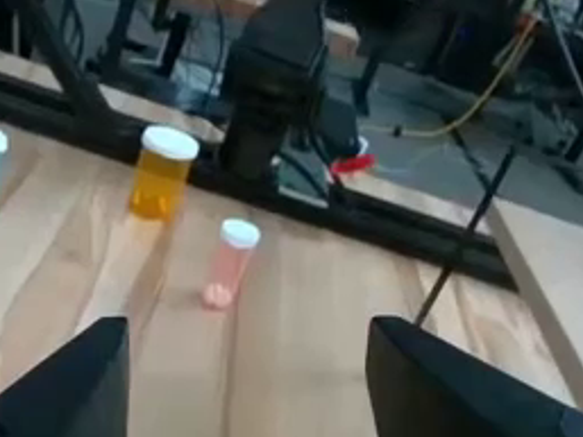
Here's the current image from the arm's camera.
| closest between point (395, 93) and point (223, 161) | point (223, 161) |
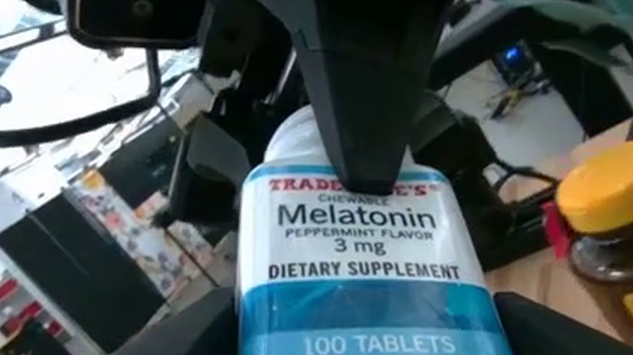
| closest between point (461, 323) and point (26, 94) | point (461, 323) |
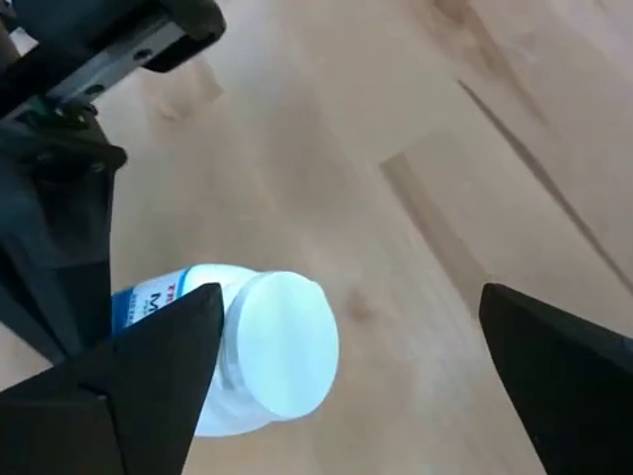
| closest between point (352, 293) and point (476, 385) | point (476, 385) |
